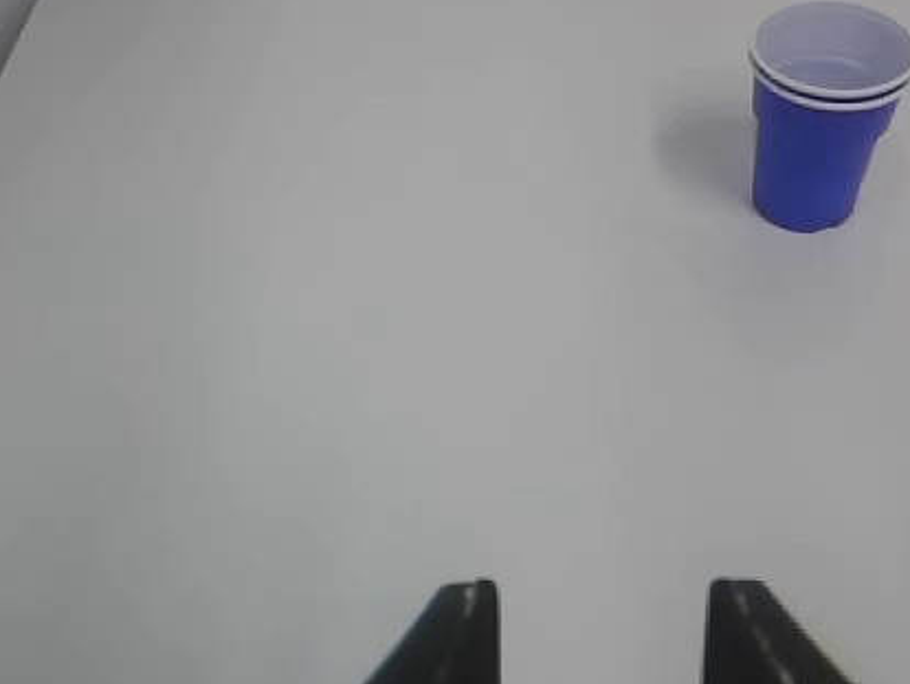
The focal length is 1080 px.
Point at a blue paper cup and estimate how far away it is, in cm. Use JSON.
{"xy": [831, 60], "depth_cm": 51.2}
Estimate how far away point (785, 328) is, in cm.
48.2
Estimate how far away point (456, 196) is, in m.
0.540
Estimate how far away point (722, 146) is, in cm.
56.8
